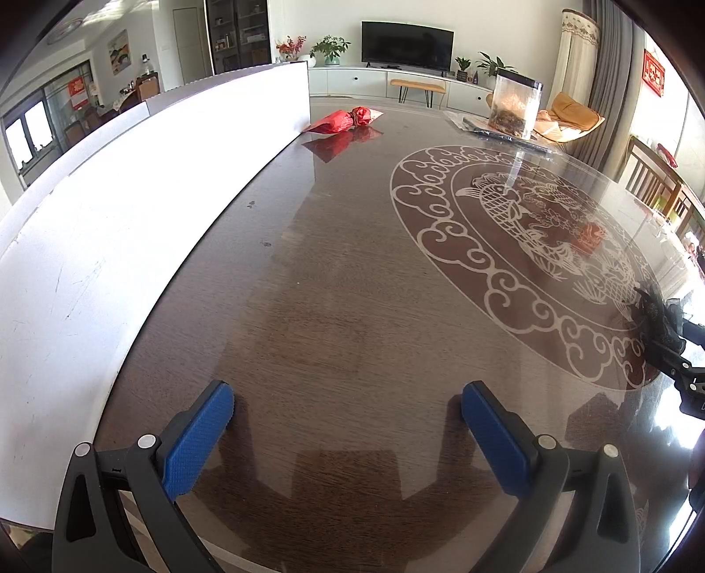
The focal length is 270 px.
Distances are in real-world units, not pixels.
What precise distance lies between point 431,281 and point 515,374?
71 millimetres

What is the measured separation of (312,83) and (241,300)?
3013 millimetres

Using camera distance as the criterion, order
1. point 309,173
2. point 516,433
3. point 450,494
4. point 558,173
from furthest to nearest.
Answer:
point 558,173
point 309,173
point 450,494
point 516,433

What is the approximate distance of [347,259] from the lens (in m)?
0.162

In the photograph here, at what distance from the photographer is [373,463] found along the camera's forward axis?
0.317 feet

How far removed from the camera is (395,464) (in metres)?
0.096

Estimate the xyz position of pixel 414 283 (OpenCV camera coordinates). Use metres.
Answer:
(0.039, -0.013, 0.151)

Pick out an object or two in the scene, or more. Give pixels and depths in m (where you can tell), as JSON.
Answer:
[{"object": "red wrapped packet", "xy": [347, 120], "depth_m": 0.286}, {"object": "clear jar", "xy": [516, 106]}, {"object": "white board", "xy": [131, 221], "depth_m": 0.109}]

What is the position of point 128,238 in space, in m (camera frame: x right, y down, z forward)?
(-0.118, -0.037, 0.110)

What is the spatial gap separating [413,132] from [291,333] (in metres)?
0.324

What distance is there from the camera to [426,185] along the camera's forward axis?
21.7 cm

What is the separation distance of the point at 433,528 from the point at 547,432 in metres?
0.073

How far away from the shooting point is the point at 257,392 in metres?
0.114

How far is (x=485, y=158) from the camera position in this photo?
0.272 metres

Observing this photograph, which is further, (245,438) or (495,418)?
(245,438)

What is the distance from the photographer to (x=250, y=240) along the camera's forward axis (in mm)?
173

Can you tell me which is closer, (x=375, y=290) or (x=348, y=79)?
(x=375, y=290)

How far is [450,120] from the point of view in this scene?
0.367 meters
